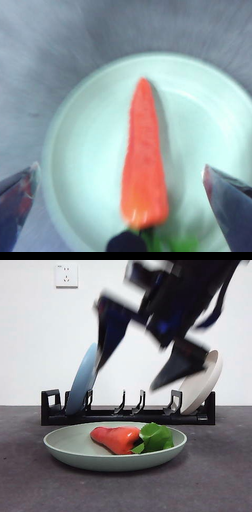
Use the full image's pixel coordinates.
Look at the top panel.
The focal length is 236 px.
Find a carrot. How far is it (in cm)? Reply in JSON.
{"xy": [145, 157], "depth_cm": 19.7}
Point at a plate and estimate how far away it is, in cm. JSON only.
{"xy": [86, 152], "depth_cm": 24.8}
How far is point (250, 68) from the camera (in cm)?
22.6
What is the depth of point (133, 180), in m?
0.191
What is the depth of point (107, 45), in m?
0.275
